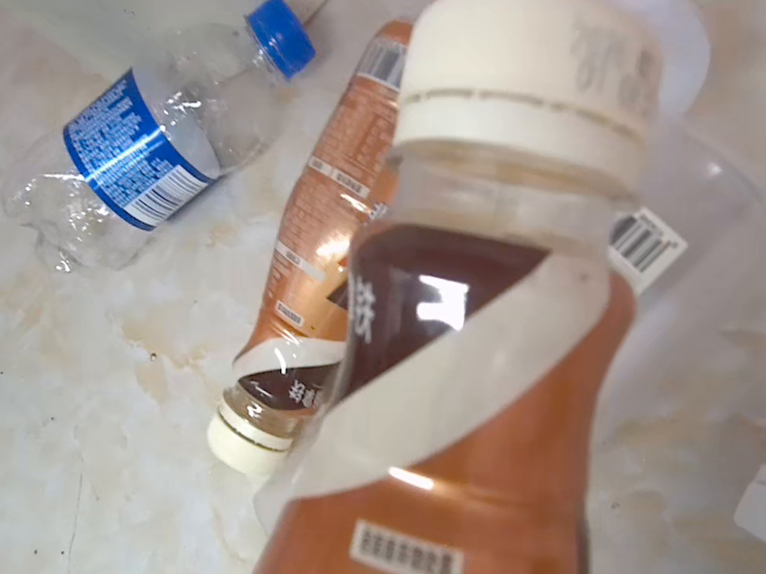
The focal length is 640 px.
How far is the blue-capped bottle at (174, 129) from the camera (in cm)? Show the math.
Real size: about 15.1 cm
Opposite edges: (39, 236), (303, 27)
Size in pixels = sqrt((303 - 39)^2 + (236 - 27)^2) = 337 px
Depth = focal length * real size / size in pixels = 640 * 15.1 / 337 = 28.7 cm
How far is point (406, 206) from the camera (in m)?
0.079
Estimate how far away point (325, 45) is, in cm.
32.1
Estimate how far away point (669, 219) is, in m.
0.172
